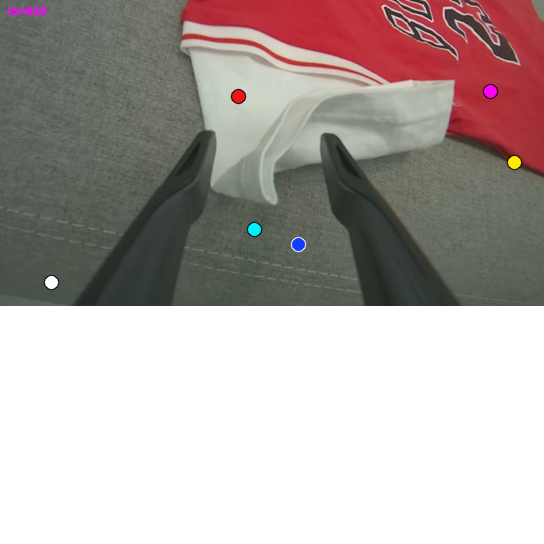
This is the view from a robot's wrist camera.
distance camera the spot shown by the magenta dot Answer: 0.204 m
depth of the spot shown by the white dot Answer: 0.098 m
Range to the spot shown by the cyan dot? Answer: 0.123 m
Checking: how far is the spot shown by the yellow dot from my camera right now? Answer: 0.197 m
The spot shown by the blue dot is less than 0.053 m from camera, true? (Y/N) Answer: N
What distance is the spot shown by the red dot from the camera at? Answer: 0.130 m
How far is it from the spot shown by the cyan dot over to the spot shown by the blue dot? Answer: 0.022 m
